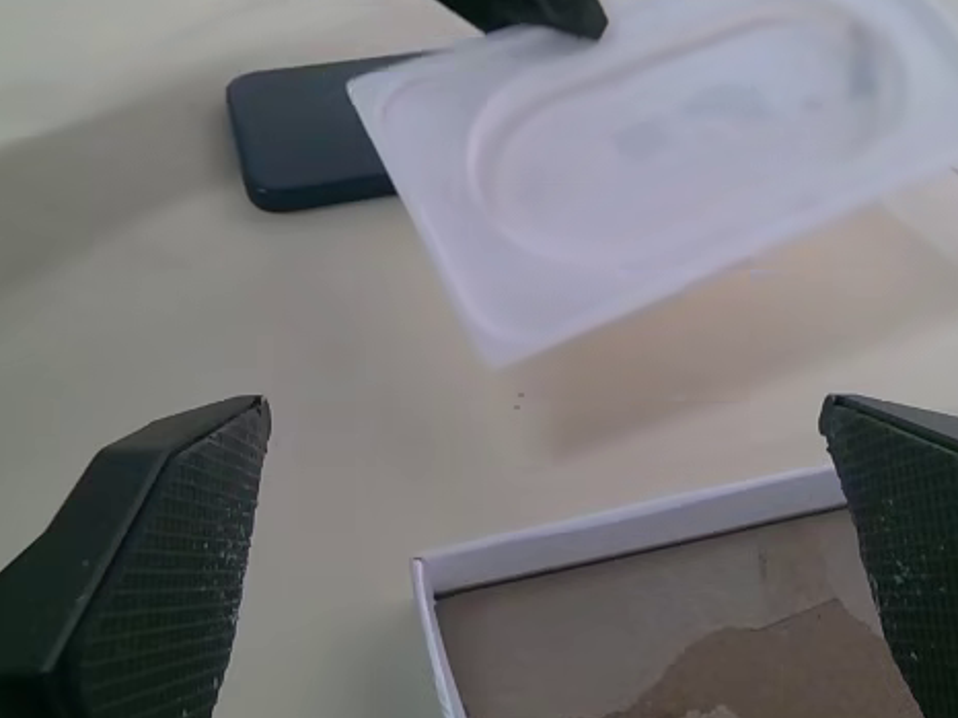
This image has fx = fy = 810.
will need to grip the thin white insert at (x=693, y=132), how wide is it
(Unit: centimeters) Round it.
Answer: 8 cm
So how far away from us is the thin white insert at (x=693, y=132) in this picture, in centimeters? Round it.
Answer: 22 cm or so.
